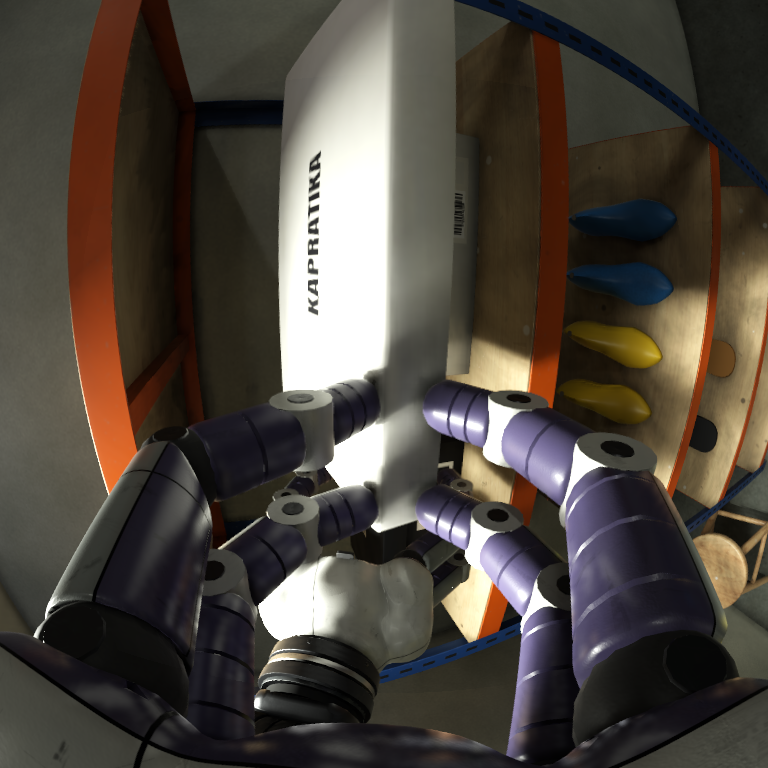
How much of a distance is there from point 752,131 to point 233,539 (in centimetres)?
188.8

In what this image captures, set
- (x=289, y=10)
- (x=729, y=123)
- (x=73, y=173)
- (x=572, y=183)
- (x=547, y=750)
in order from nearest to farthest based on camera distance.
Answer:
(x=547, y=750) → (x=73, y=173) → (x=289, y=10) → (x=572, y=183) → (x=729, y=123)

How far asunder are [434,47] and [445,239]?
0.321 ft

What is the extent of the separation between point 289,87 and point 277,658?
0.445m

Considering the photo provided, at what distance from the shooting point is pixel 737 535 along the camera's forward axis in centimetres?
105.9

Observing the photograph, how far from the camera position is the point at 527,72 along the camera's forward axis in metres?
0.310

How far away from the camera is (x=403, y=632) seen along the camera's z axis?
0.833 ft

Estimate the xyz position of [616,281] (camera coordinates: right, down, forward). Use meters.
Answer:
(0.445, -0.196, 0.646)

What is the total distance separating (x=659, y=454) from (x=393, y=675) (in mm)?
621

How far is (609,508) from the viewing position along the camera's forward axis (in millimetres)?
80

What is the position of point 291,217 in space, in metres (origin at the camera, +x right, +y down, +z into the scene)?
(-0.072, -0.129, 0.281)

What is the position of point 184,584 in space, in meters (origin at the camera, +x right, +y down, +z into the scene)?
(-0.040, 0.040, 0.065)

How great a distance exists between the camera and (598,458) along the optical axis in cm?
10.2

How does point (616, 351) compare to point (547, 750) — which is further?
point (616, 351)

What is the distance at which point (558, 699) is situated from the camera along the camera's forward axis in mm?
79

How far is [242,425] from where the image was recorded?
127mm

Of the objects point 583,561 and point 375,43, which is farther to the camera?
point 375,43

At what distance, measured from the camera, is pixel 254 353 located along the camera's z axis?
0.733 m

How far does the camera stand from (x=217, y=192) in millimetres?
621

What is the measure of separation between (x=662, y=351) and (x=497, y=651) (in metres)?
1.084

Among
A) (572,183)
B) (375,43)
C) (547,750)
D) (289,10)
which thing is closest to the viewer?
(547,750)

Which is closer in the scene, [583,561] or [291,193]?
[583,561]

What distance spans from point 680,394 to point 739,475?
1.057m
